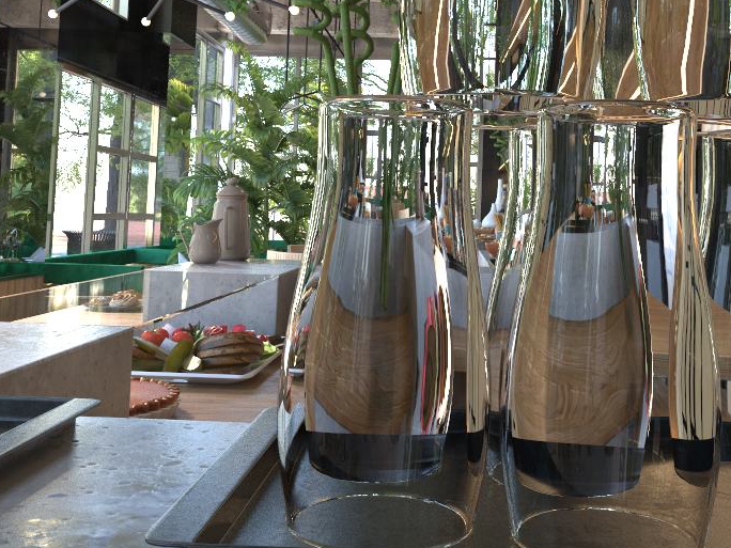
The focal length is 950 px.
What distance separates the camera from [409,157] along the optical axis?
438mm

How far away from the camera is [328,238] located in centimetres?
45

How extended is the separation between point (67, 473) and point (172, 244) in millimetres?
10956

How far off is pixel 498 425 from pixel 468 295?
126mm

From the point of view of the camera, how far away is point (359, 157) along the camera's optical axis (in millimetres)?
442

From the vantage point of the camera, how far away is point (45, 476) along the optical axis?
1.86 ft

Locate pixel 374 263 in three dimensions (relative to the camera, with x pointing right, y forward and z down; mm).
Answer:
(4, 437, -5)

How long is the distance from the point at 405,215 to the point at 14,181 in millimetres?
7306

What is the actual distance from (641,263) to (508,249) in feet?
0.47

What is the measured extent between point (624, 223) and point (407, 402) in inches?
4.9

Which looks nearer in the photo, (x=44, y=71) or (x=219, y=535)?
(x=219, y=535)

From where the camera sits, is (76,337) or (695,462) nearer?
(695,462)

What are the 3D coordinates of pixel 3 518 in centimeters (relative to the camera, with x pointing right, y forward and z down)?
(-17, 50, 12)

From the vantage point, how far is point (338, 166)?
1.47 ft

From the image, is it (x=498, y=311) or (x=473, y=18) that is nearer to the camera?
(x=473, y=18)

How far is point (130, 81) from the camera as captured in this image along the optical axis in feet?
34.0

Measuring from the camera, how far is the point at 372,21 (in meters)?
13.8

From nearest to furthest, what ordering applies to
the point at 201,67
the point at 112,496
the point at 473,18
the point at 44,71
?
the point at 473,18, the point at 112,496, the point at 44,71, the point at 201,67

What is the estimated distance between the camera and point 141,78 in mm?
10702

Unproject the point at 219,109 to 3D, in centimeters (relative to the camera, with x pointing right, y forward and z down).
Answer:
(-225, 1464, -254)

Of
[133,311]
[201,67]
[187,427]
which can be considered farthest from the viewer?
[201,67]

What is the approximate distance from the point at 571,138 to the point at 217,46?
14377mm

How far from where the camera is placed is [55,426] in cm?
61
